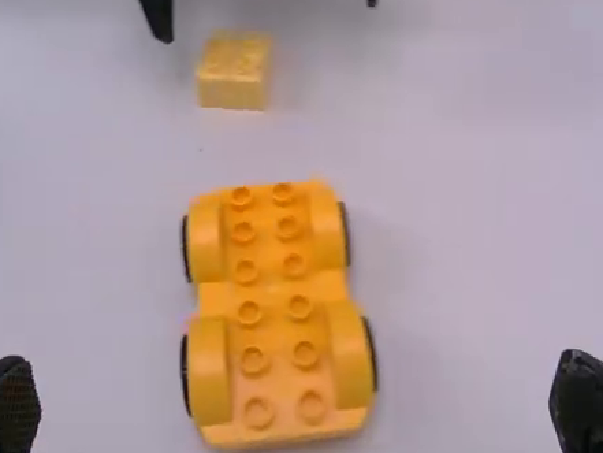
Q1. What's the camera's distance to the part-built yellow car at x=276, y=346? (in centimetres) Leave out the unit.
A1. 17

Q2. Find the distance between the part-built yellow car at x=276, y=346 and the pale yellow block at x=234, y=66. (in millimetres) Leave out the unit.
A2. 143

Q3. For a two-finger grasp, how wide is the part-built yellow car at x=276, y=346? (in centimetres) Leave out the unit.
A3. 5

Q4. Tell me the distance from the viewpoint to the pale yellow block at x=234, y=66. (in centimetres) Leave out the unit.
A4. 26

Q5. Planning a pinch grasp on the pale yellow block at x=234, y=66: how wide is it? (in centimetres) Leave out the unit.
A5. 4

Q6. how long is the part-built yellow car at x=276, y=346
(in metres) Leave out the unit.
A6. 0.09

